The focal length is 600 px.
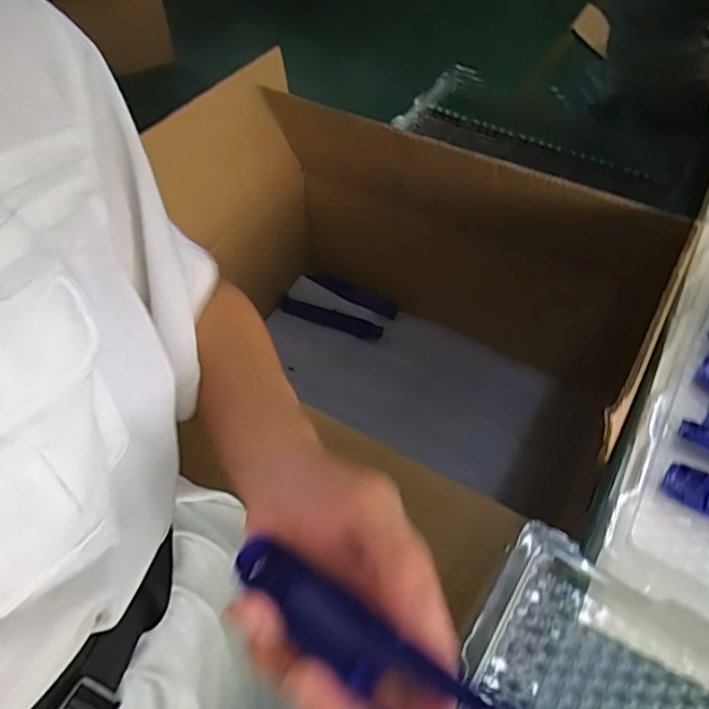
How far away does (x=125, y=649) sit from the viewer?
13.07 inches

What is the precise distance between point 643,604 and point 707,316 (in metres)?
0.28

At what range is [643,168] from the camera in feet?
3.68

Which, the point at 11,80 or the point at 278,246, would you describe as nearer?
the point at 11,80

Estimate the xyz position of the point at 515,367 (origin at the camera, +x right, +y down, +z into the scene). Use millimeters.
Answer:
(237, 18, 884)

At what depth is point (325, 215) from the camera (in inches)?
37.63

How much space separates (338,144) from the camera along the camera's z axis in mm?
811

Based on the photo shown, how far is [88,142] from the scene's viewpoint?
0.885 feet

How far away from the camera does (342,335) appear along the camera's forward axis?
0.96m

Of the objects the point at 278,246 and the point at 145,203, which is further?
the point at 278,246

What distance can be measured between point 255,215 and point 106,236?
2.062ft

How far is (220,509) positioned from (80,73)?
332mm

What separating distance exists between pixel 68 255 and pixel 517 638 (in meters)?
0.32

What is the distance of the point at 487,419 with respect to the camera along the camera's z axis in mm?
869

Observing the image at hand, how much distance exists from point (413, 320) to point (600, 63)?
46.69 inches

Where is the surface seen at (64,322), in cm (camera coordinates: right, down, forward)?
(-12.9, -1.4, 26.9)

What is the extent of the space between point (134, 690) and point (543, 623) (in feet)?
0.79

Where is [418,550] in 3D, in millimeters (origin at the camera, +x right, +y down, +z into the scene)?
(27, 85, 259)

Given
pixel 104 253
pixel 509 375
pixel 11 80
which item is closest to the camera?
pixel 11 80

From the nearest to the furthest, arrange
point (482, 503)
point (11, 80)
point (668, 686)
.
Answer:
point (11, 80)
point (668, 686)
point (482, 503)

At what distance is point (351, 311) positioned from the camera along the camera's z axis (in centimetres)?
97.6

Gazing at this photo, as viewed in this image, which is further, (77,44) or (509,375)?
(509,375)

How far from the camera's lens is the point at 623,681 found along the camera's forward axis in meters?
0.35
